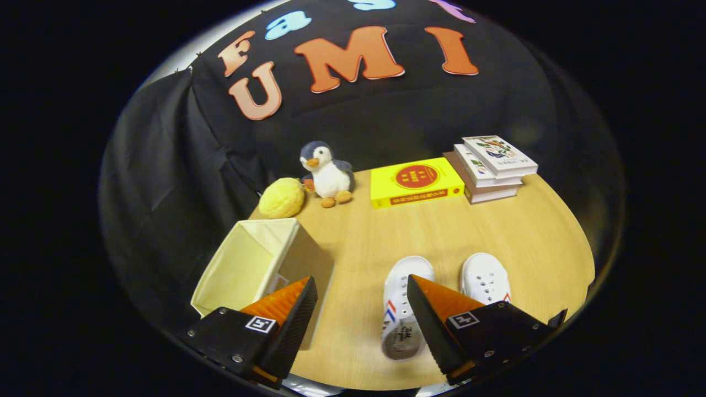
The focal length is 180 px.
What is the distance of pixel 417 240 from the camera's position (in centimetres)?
38.1

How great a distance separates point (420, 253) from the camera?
348 mm

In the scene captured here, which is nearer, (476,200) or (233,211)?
(476,200)

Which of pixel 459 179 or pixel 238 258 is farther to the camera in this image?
pixel 459 179

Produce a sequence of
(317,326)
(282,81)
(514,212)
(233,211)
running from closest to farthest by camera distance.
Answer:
(317,326), (514,212), (282,81), (233,211)

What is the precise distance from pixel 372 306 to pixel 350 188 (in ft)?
1.36

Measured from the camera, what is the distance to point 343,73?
0.50 metres

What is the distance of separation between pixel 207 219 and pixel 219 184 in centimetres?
25.4

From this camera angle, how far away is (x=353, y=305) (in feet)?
0.96

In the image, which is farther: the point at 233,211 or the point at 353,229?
the point at 233,211

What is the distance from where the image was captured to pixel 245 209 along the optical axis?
1011 millimetres

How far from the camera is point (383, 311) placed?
26.6cm

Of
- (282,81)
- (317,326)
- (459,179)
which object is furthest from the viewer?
(282,81)

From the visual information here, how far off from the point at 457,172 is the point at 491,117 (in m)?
0.39

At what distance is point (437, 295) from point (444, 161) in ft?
1.87

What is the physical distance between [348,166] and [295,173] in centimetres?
49.6

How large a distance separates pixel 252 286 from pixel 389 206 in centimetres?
44.2

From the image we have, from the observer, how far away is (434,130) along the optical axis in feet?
2.03

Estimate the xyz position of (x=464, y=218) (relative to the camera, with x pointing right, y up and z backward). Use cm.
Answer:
(25.7, -3.4, -38.6)

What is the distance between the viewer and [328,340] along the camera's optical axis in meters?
0.23

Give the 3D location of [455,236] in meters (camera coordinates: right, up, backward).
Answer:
(0.212, -0.078, -0.352)

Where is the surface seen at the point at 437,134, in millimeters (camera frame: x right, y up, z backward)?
(313, 327, -626)

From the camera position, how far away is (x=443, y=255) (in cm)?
32.6
